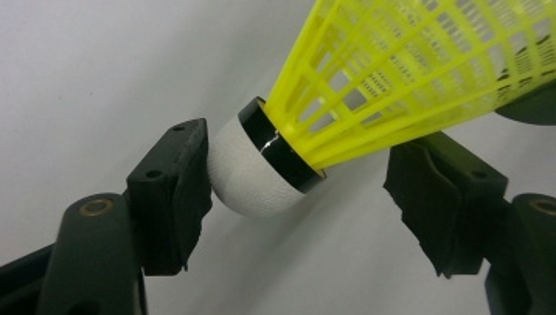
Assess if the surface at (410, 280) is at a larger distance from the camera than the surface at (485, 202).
yes
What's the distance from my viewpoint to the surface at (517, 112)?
2.8 in, roughly.
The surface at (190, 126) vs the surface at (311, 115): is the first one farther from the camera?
yes
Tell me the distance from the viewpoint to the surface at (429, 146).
Looks like 3.4 in.
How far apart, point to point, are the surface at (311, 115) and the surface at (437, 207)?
~1.5 in
